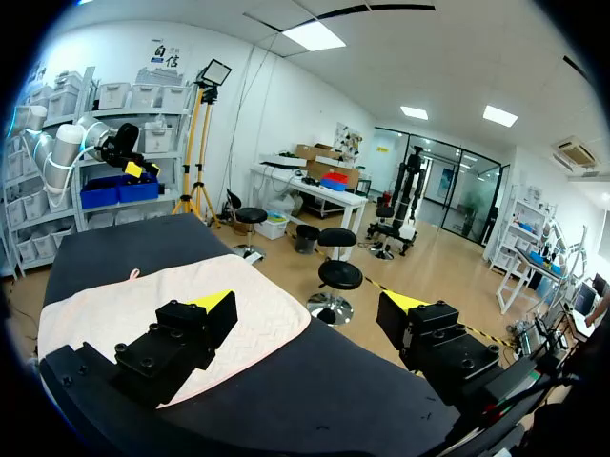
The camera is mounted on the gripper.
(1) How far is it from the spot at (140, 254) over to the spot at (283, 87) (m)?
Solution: 2.67 m
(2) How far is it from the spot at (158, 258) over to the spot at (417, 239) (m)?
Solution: 3.52 m
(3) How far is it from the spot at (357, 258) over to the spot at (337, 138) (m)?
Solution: 2.30 m
